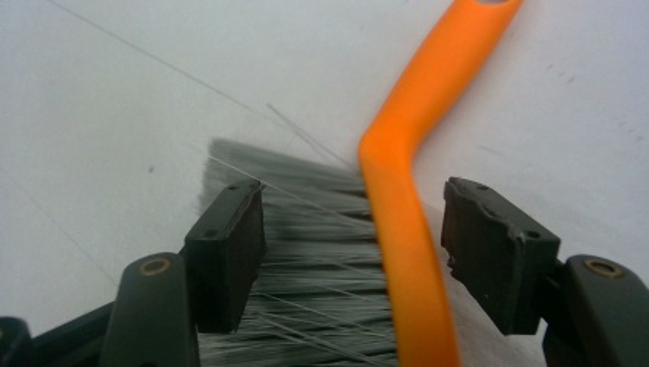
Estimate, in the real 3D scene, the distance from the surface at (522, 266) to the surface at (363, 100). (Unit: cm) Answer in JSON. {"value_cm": 9.6}
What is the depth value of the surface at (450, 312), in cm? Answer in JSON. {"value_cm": 9.5}
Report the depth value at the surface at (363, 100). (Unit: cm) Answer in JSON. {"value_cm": 14.2}
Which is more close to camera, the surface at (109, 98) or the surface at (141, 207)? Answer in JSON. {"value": "surface at (141, 207)"}
